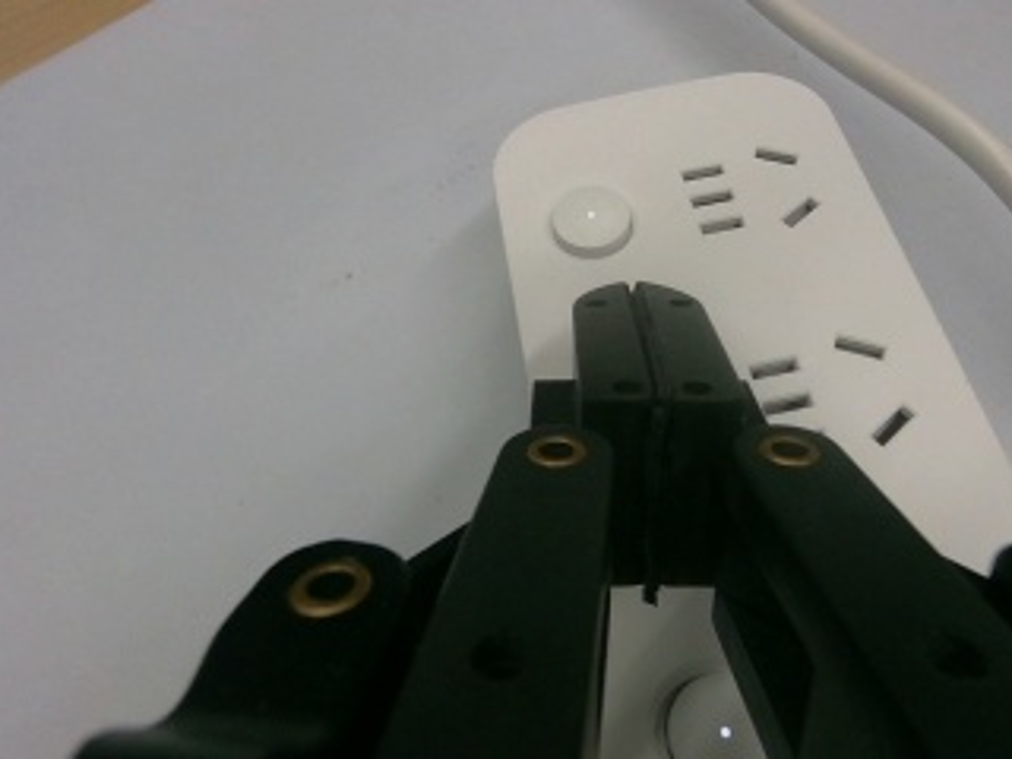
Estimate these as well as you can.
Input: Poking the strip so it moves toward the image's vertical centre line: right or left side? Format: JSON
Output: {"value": "right"}
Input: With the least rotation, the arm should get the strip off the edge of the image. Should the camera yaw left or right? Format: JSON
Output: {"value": "left"}
